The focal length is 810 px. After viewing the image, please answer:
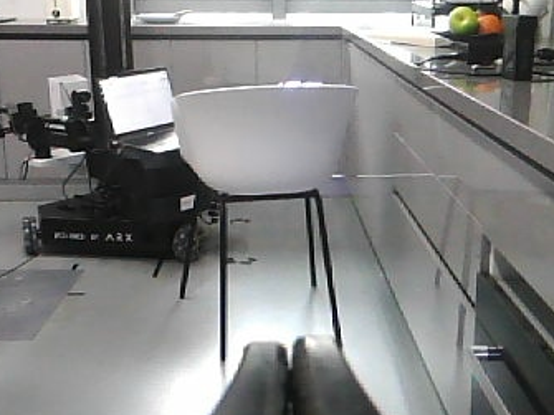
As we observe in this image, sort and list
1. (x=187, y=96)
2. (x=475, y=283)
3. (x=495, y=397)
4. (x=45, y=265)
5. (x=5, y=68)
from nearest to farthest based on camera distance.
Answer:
1. (x=495, y=397)
2. (x=475, y=283)
3. (x=187, y=96)
4. (x=45, y=265)
5. (x=5, y=68)

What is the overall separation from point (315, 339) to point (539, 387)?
3.794ft

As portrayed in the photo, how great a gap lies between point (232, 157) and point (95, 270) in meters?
0.964

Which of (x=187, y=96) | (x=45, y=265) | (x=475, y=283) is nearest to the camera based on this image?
(x=475, y=283)

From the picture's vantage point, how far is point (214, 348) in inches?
91.89

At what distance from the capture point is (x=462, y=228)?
162.6cm

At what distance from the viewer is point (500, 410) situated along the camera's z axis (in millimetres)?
1285

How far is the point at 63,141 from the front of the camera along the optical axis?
121.47 inches

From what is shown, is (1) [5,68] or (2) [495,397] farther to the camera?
(1) [5,68]

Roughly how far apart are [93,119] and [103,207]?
0.345 m

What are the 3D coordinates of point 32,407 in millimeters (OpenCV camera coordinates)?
(-600, 490, 2028)

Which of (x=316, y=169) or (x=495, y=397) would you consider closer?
(x=495, y=397)

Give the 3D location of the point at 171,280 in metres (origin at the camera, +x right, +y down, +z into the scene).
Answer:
(-0.372, 0.255, 2.866)

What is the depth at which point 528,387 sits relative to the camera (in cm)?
124.7

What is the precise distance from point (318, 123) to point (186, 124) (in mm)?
381

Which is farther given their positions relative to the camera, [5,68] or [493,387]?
[5,68]

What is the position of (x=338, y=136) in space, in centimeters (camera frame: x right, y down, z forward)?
(16.7, -19.6, 224.6)

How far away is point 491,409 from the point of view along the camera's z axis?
1.423 m

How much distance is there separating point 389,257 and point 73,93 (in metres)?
1.411

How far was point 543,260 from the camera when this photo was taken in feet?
3.776

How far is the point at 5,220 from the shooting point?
142.73 inches

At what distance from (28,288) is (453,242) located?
1.668 metres

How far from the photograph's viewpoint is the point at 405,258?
231.7 cm
